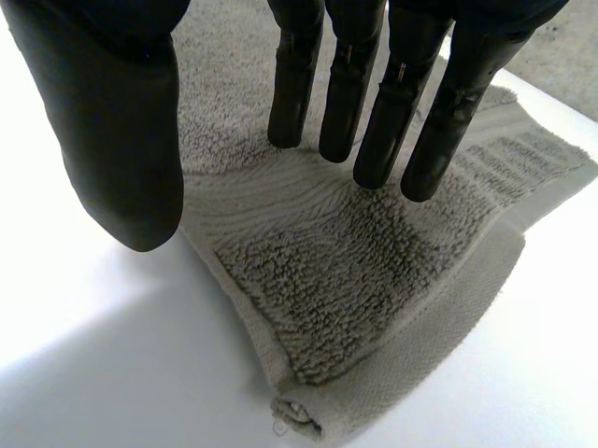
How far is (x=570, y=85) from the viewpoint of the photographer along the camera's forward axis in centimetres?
56.7

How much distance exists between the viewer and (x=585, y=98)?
561mm

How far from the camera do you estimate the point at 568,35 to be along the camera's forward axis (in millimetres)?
548

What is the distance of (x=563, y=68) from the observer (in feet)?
1.853

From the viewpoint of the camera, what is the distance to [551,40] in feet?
1.843

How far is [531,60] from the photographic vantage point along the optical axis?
586 millimetres

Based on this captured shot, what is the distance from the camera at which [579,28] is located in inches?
21.17
